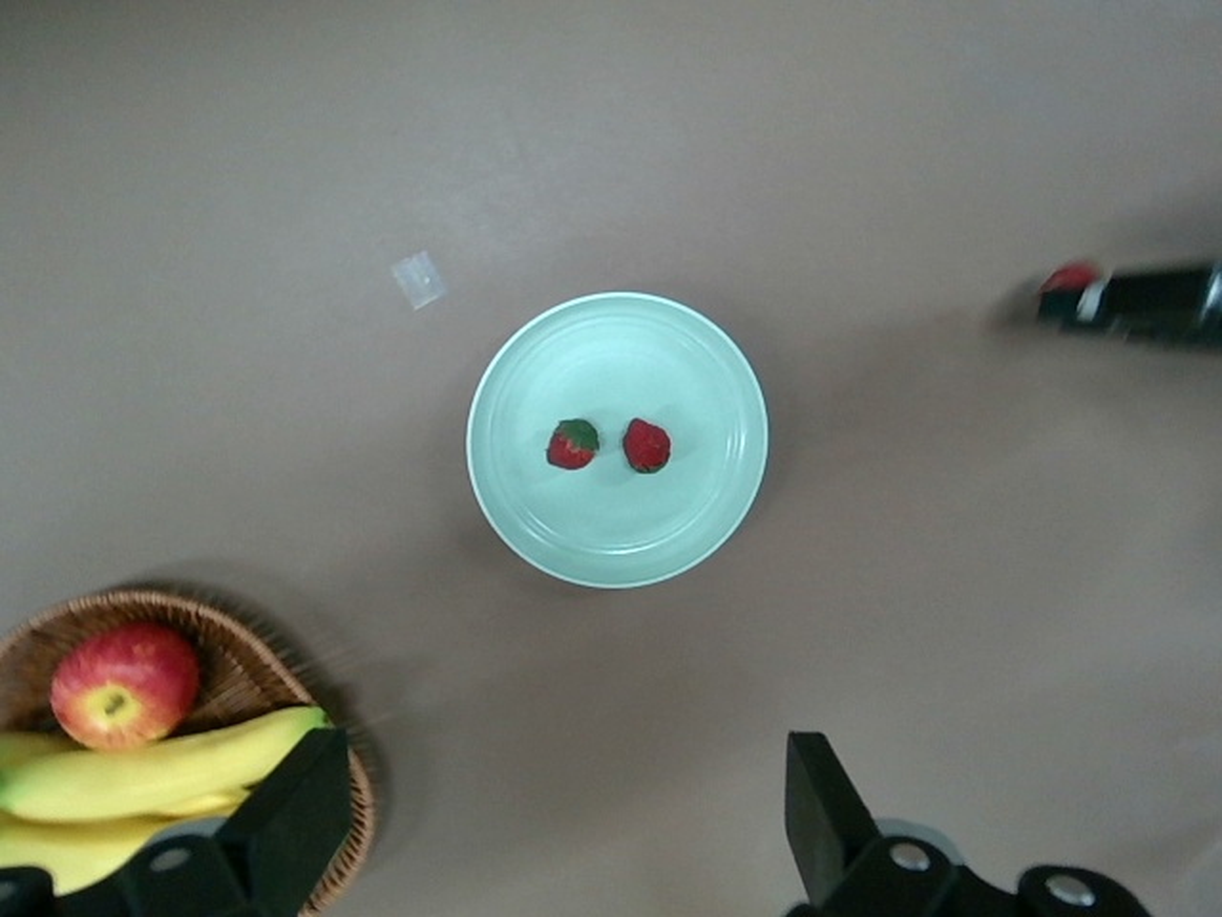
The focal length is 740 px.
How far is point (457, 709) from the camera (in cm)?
53.7
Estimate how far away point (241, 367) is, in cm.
46.3
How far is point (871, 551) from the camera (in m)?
0.55
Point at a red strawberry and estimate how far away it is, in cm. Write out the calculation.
Location: (646, 444)
Edges: (646, 423), (646, 472)
Apparent size = 472 - 423 = 49 px
True size ~ 3.2 cm
Distance = focal length * true size / apparent size = 740 * 3.2 / 49 = 48.3 cm
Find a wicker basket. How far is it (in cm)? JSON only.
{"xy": [249, 679], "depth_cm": 49.7}
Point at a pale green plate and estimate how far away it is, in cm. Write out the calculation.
Location: (608, 358)
Edges: (468, 440), (766, 440)
Apparent size = 766 - 468 = 298 px
True size ~ 19.6 cm
Distance = focal length * true size / apparent size = 740 * 19.6 / 298 = 48.7 cm
